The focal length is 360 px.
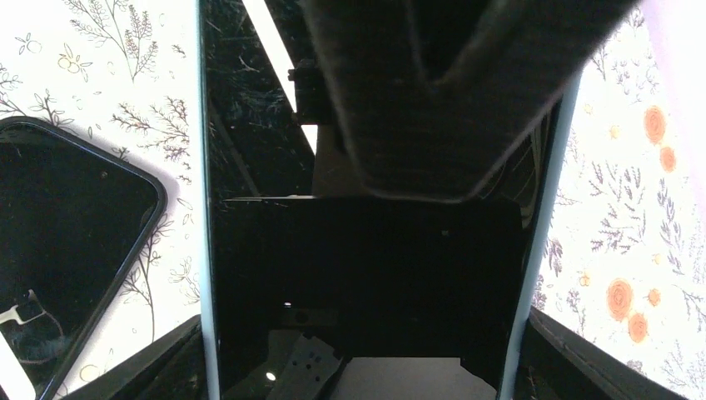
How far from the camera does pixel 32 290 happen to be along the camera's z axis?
0.157 meters

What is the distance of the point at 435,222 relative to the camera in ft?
0.251

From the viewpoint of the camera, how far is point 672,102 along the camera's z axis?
1.214ft

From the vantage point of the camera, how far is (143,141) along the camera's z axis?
0.183 meters

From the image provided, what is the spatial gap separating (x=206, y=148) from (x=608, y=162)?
36.9 cm

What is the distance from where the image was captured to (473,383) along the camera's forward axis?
8.4 centimetres

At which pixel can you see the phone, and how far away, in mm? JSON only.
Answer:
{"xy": [366, 267], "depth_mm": 79}

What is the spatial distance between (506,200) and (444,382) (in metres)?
0.045

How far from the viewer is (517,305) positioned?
0.080 meters

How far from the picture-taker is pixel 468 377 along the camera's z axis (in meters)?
0.084

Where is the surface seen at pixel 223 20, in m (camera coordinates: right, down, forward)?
(-0.026, -0.036, 0.069)

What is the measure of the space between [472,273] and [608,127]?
1.111 ft

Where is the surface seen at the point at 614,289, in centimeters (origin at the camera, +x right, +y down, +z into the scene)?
(24.1, 8.0, 32.8)

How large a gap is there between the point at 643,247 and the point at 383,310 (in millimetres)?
383

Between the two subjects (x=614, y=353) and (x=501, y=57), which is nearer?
(x=501, y=57)

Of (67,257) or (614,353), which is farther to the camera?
(614,353)

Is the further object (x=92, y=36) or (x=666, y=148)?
(x=666, y=148)

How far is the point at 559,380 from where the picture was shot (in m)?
0.066
